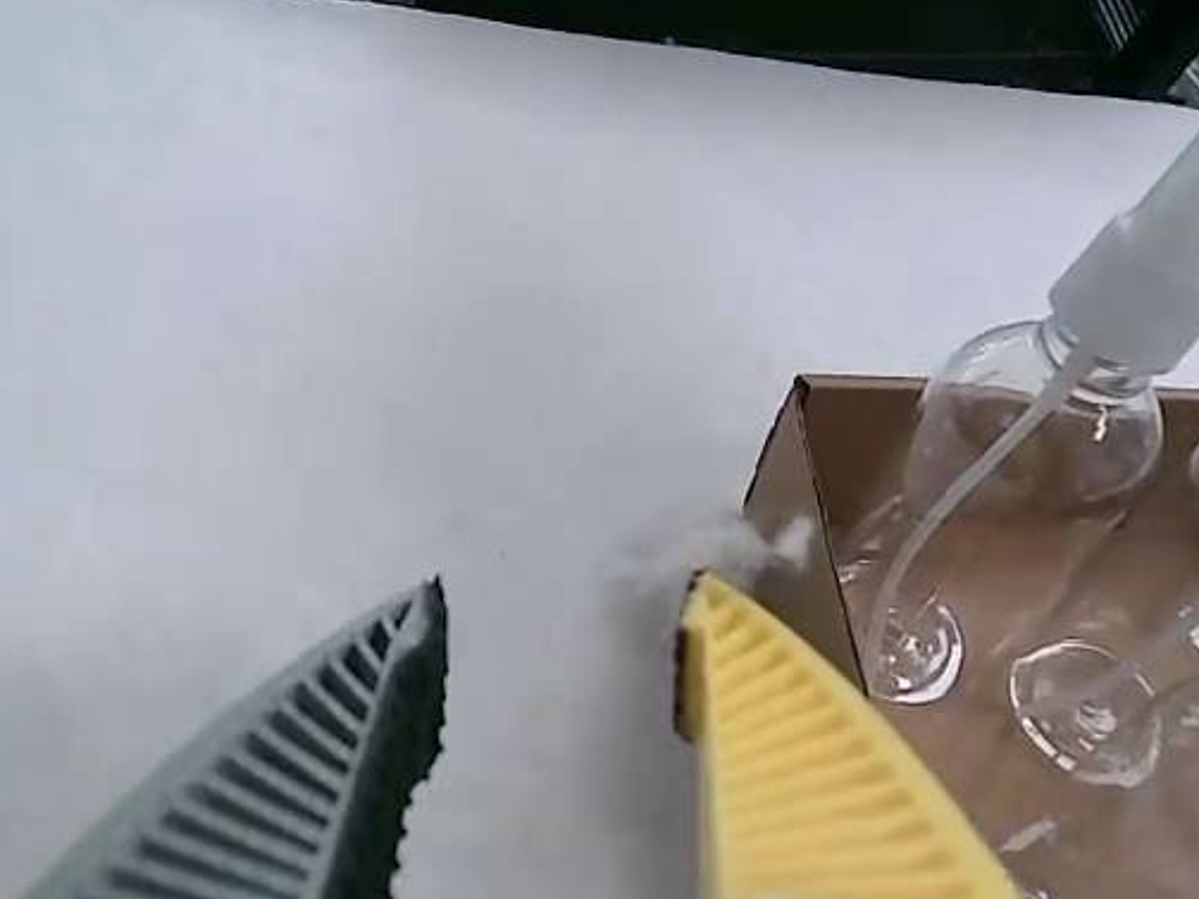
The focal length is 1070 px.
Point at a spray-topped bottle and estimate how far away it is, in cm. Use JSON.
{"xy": [1038, 437], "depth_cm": 19.5}
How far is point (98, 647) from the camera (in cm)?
24.1
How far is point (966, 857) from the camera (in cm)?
9.5
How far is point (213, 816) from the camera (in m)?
0.087
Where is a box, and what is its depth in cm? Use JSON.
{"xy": [1133, 862], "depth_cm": 23.4}
